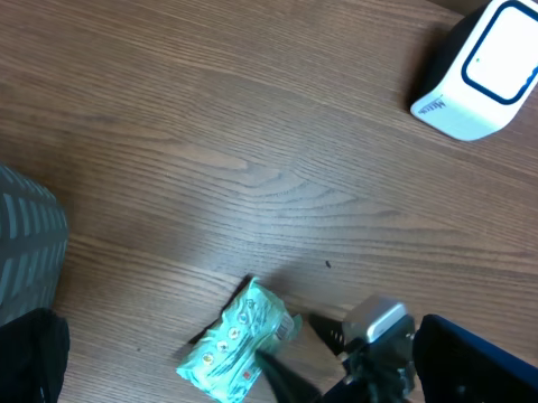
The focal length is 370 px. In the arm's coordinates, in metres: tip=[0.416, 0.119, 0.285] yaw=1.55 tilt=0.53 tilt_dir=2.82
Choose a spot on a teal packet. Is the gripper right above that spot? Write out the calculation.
Teal packet: at (256, 325)
Where the gripper would land: (189, 247)
Error right in the picture ≈ 0.068 m
Error up in the picture ≈ -0.078 m
Picture right, in the arm's axes = (cos(yaw), sin(yaw)) = (cos(1.55), sin(1.55)) = (0.021, 1.000)
Picture up, in the arm's axes = (-sin(yaw), cos(yaw)) = (-1.000, 0.021)
Move = error right * picture right + error up * picture up = 0.068 * (0.021, 1.000) + (-0.078) * (-1.000, 0.021) = (0.079, 0.066) m
Goal = tip + move = (0.416, 0.119) + (0.079, 0.066) = (0.495, 0.185) m
Length of the move = sqrt(0.079^2 + 0.066^2) = 0.103 m
Lined up (within 0.02 m)? 0.103 >= 0.02, so no
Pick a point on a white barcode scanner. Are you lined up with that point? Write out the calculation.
White barcode scanner: at (498, 50)
Where the gripper would land: (189, 247)
Error right in the picture ≈ 0.299 m
Error up in the picture ≈ 0.199 m
Picture right, in the arm's axes = (cos(yaw), sin(yaw)) = (cos(1.55), sin(1.55)) = (0.021, 1.000)
Picture up, in the arm's axes = (-sin(yaw), cos(yaw)) = (-1.000, 0.021)
Move = error right * picture right + error up * picture up = 0.299 * (0.021, 1.000) + 0.199 * (-1.000, 0.021) = (-0.193, 0.303) m
Goal = tip + move = (0.416, 0.119) + (-0.193, 0.303) = (0.223, 0.422) m
Length of the move = sqrt((-0.193)^2 + 0.303^2) = 0.359 m
Lined up (within 0.02 m)? 0.359 >= 0.02, so no
